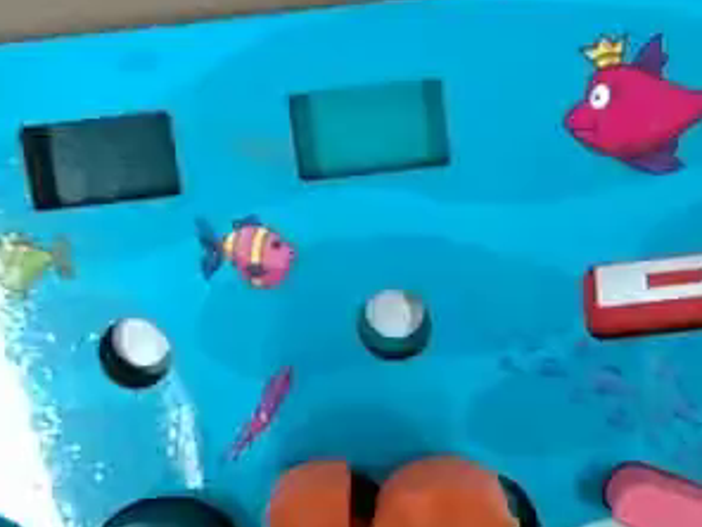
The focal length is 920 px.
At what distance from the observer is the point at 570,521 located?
163 millimetres

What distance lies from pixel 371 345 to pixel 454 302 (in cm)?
1.7

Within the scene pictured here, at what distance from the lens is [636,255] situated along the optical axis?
0.507ft

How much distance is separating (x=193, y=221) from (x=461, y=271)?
1.84 inches

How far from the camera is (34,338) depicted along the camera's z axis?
168 millimetres

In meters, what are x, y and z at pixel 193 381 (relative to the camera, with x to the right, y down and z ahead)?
(-0.027, 0.021, 0.166)

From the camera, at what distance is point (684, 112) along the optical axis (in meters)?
0.149

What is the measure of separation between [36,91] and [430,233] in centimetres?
7.0

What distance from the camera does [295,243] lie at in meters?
0.160

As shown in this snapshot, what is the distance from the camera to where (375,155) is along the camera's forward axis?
0.158 m

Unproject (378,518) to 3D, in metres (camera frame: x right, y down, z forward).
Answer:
(0.005, 0.041, 0.148)

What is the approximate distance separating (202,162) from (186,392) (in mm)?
41

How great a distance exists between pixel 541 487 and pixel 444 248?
0.154ft

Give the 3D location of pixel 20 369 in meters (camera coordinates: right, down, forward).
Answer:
(-0.058, 0.019, 0.169)

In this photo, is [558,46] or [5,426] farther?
[5,426]

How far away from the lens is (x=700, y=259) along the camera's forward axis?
155mm

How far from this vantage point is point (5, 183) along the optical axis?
6.46 inches

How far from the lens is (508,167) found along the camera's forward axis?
0.154m
